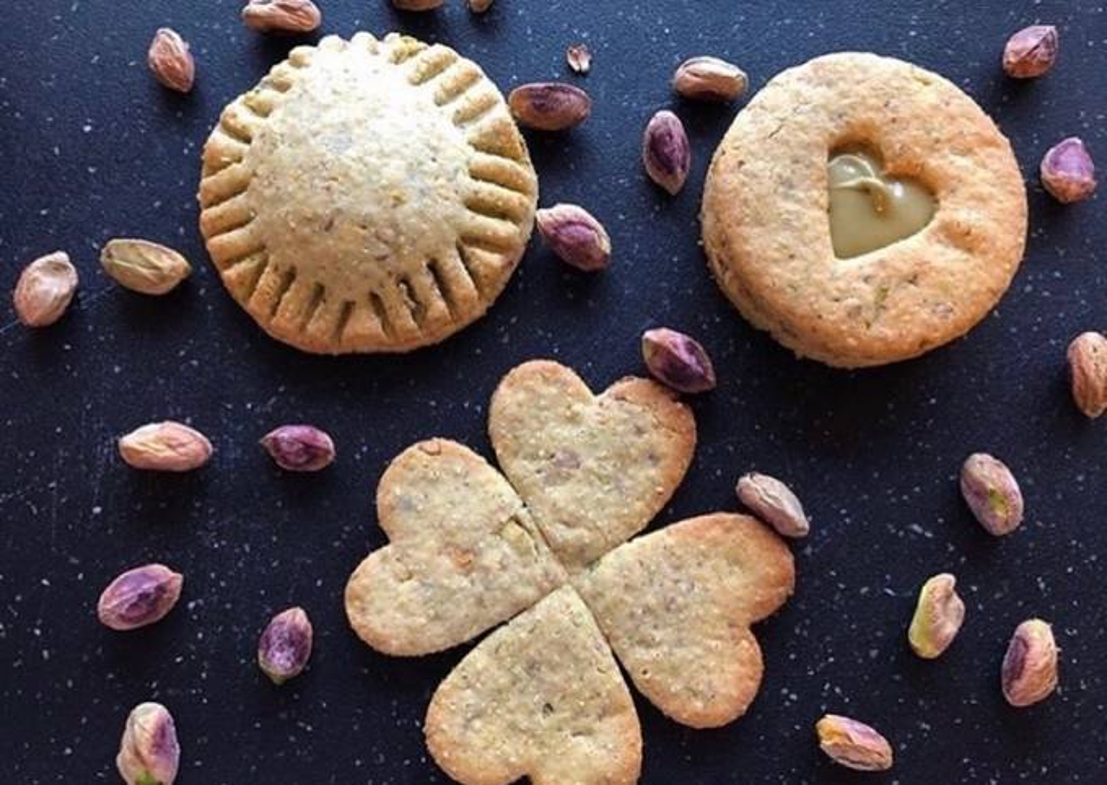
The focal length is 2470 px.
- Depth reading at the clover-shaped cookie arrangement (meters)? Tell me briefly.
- 0.476 m from the camera.
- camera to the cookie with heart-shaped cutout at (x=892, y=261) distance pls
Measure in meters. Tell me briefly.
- Close to 0.468 m.
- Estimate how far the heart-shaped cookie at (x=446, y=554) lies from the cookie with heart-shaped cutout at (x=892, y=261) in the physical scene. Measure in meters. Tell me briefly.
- Best guess: 0.102 m.
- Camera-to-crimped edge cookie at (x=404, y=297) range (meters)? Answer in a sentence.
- I'd say 0.477 m.
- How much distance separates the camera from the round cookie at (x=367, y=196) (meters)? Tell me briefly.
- Roughly 0.469 m from the viewpoint.
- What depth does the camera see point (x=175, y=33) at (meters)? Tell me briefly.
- About 0.498 m from the camera.
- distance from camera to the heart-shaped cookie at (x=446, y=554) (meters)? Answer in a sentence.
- The depth is 0.475 m.
